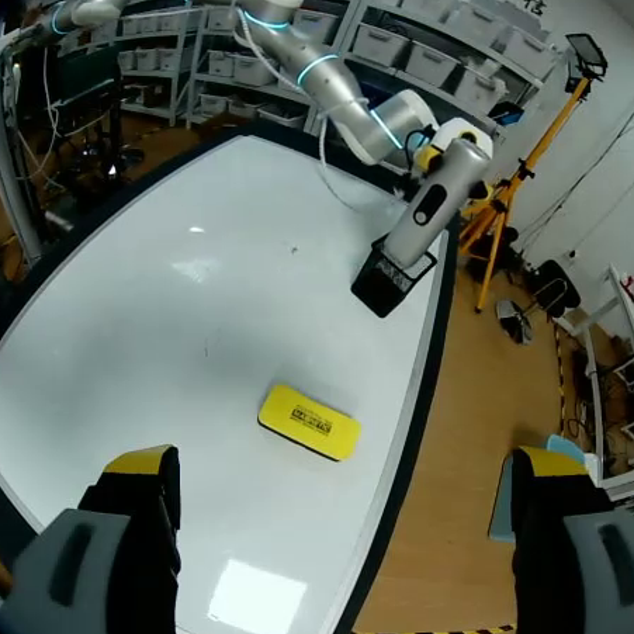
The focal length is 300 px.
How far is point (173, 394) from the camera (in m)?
0.293
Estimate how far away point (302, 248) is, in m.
0.475
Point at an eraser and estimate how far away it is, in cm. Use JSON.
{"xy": [308, 421], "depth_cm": 30.7}
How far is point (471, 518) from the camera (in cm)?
106.5
